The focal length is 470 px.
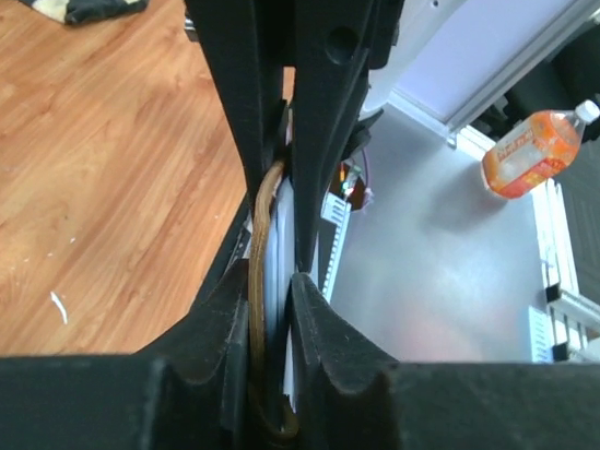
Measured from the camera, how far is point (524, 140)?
2.658 feet

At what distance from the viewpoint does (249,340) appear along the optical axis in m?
0.112

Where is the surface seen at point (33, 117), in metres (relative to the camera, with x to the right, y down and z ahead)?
(-0.298, -0.120, 0.508)

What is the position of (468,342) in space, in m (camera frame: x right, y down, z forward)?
(0.229, 0.161, 0.658)

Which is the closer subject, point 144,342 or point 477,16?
point 144,342

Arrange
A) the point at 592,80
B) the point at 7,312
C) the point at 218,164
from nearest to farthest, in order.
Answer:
the point at 7,312 → the point at 218,164 → the point at 592,80

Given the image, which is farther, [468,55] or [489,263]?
[468,55]

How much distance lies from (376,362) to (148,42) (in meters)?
0.679

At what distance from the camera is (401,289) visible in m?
0.647

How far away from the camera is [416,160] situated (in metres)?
0.823

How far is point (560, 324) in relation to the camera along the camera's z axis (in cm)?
77.8

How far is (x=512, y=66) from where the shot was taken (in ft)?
2.648

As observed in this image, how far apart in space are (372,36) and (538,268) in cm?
80.1

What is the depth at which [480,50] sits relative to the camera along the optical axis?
80.9cm

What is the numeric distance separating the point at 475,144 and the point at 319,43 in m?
0.896

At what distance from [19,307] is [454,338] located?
52.5cm

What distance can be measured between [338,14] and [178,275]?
42.7 centimetres

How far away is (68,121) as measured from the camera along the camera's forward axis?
52.7cm

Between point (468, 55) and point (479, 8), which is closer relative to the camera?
point (479, 8)

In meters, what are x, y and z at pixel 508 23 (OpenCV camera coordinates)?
(0.334, -0.323, 0.763)

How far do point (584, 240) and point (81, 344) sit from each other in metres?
2.852

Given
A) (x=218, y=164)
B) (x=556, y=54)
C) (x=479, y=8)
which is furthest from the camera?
(x=556, y=54)

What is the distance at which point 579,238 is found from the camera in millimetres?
2654
